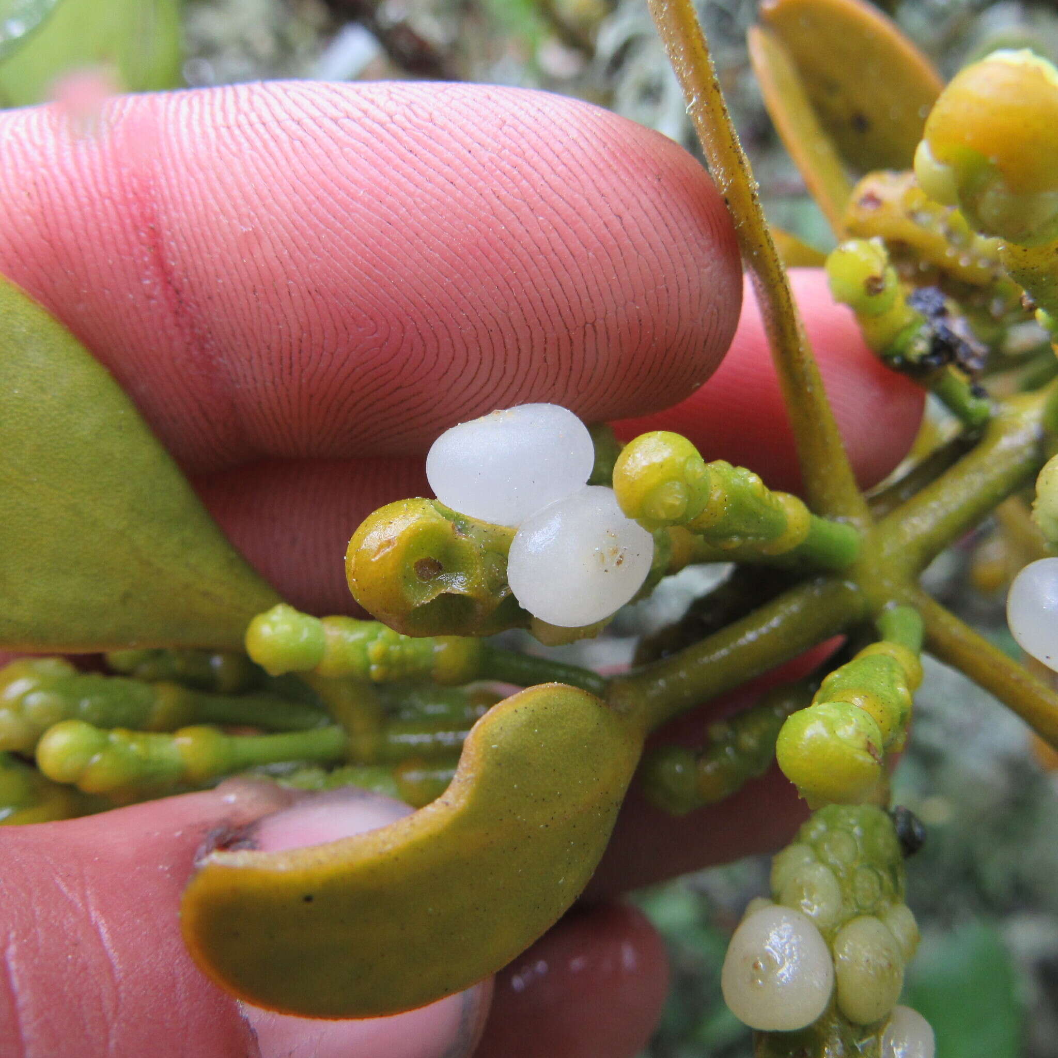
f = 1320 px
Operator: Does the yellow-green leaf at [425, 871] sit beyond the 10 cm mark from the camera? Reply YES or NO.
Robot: NO.
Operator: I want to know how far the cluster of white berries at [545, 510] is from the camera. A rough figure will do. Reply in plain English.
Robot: Depth: 6 cm.
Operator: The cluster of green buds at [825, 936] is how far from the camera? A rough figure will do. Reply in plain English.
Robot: Estimated at 6 cm.
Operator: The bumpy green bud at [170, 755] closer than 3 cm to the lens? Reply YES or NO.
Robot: NO.
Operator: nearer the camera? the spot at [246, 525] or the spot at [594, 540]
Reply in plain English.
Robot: Should be the spot at [594, 540].
